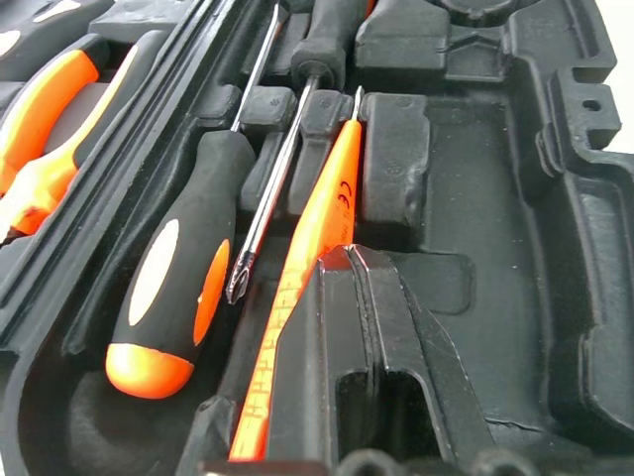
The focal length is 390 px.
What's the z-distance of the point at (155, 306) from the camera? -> roughly 0.094 m
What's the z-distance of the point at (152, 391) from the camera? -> roughly 0.090 m
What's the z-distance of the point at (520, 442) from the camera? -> roughly 0.091 m
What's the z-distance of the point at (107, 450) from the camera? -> roughly 0.090 m
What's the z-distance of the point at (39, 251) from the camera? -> roughly 0.105 m
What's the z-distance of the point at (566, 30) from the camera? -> roughly 0.135 m
